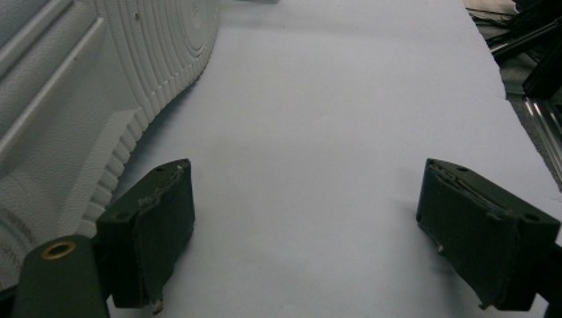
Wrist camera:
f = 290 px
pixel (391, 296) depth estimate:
8.6 cm
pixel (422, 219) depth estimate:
8.9 cm
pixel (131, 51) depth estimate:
10.0 cm
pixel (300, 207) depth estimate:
10.6 cm
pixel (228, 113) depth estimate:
13.9 cm
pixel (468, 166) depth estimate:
11.6 cm
